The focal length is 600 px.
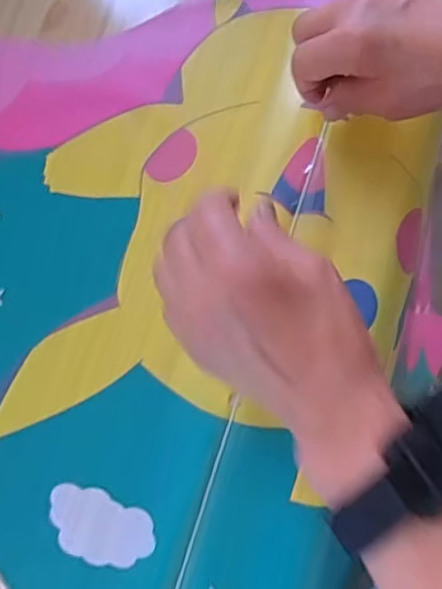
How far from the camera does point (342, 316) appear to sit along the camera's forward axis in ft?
0.934

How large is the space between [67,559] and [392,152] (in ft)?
1.069

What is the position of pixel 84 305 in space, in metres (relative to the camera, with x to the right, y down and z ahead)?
(-0.087, 0.002, 0.434)

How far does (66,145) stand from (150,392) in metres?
0.181

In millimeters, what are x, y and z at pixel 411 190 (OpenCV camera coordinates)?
(130, -71, 388)

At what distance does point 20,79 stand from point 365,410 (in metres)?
0.340

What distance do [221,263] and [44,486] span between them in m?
0.218

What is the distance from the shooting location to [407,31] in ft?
0.940

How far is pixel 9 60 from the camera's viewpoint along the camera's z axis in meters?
0.448

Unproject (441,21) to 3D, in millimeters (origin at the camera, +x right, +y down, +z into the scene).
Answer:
(117, -146, 286)

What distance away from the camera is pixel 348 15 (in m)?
0.301

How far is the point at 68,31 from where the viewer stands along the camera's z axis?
45.5 cm

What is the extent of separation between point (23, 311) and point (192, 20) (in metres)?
0.235

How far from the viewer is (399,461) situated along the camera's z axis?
0.262 metres

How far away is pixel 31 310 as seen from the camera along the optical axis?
0.442 metres

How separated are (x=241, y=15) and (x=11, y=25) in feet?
0.598

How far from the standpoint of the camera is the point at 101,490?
42.6cm

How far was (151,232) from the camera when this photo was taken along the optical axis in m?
0.425
